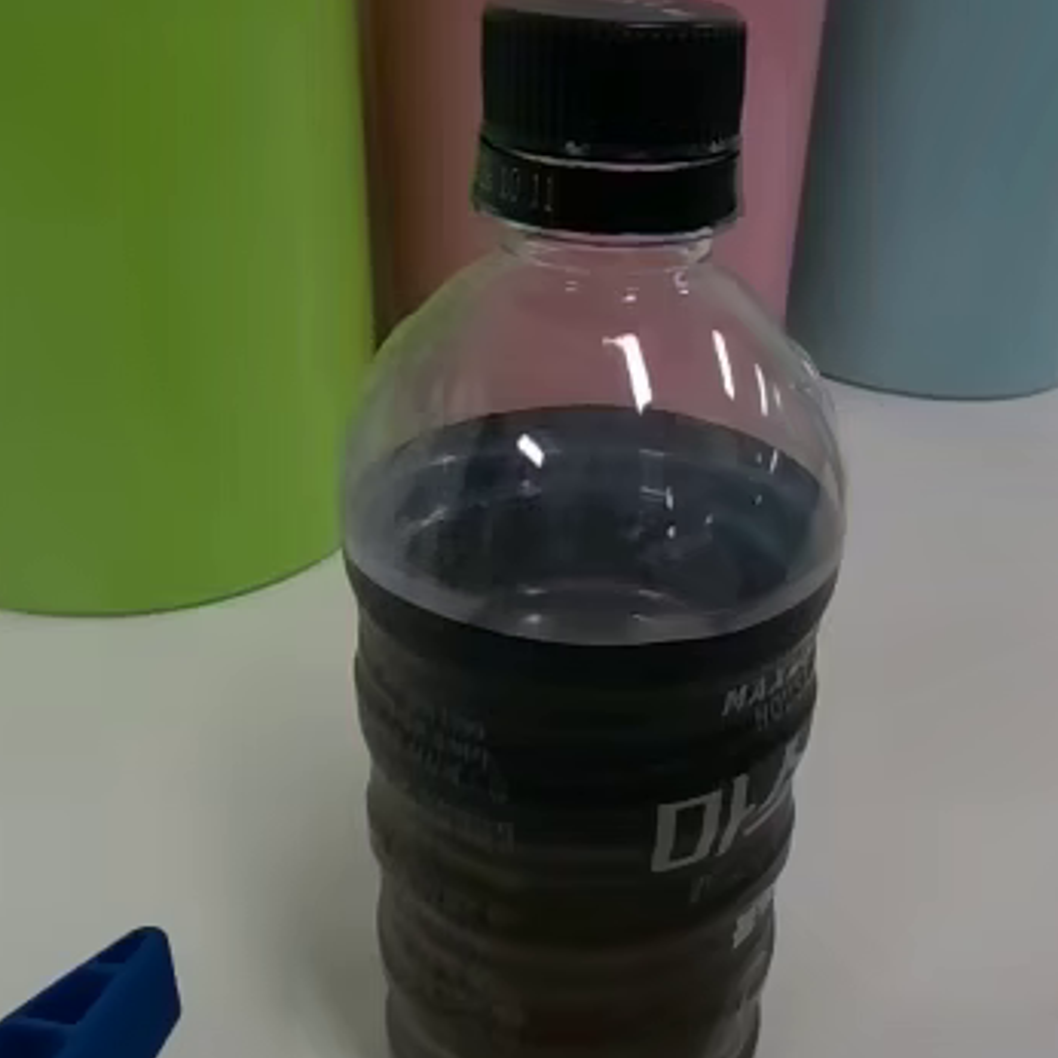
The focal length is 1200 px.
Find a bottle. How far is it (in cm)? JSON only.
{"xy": [591, 542], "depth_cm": 13.6}
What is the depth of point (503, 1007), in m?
0.177
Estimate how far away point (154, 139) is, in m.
0.283
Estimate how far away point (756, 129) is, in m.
0.371
